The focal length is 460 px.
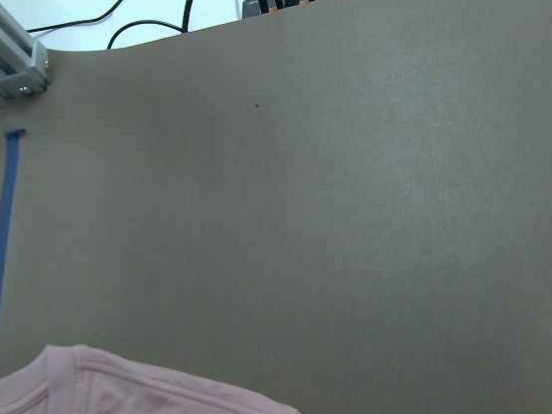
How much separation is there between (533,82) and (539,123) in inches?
1.13

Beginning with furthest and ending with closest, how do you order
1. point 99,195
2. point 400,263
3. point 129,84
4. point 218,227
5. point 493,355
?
point 129,84
point 99,195
point 218,227
point 400,263
point 493,355

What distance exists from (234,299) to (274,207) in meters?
0.061

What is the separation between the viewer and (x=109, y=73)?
1.137ft

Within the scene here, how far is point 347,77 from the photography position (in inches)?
12.08

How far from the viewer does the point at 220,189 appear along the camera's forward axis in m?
0.294

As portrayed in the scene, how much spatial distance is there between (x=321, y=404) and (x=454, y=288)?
0.093 metres

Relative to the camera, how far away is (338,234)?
0.880 ft

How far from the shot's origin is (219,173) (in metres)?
0.298

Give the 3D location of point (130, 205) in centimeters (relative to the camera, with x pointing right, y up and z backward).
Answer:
(-9.6, 0.1, -30.2)

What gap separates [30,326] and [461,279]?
257 mm

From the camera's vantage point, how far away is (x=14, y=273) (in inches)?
11.80

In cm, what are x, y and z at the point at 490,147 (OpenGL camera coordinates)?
(12.6, 3.5, -27.0)

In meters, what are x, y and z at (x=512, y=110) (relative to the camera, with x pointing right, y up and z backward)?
(0.141, 0.057, -0.276)

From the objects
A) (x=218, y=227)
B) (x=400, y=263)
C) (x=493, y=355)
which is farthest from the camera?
(x=218, y=227)

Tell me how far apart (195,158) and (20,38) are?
0.155 m

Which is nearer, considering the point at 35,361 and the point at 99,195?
the point at 35,361

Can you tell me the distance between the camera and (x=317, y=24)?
32.8 cm

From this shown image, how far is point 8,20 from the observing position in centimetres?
31.1

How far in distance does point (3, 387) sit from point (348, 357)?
0.206 metres

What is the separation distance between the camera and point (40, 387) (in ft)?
0.876

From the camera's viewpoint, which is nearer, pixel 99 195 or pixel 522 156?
pixel 522 156
